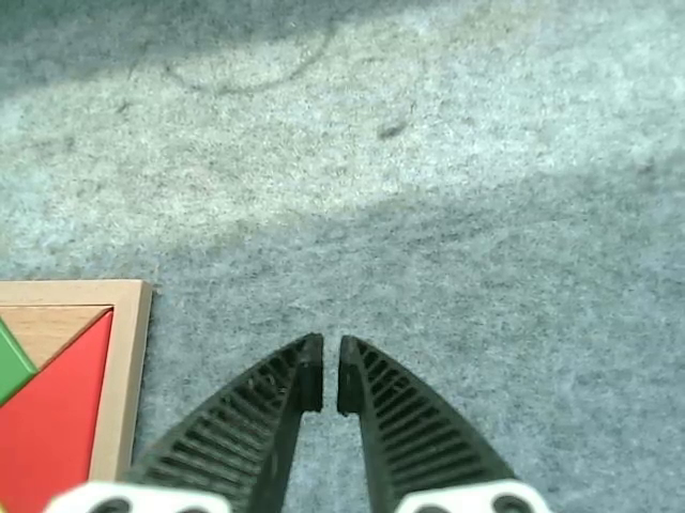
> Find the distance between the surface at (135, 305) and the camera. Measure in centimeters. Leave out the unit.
17.9
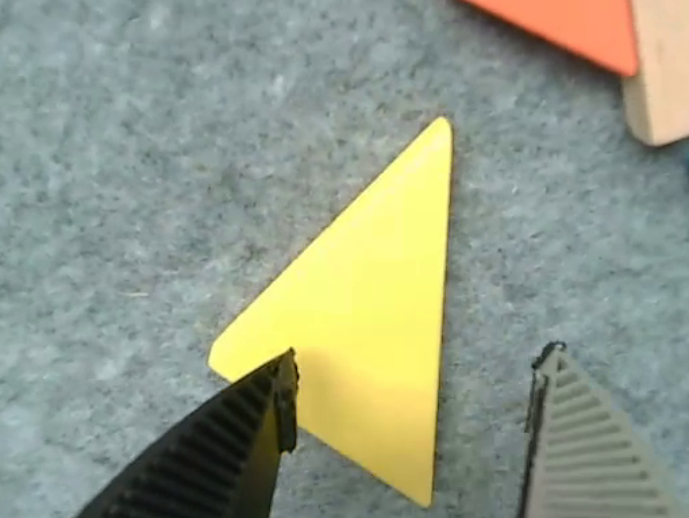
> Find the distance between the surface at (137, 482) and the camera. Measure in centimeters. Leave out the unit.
8.7
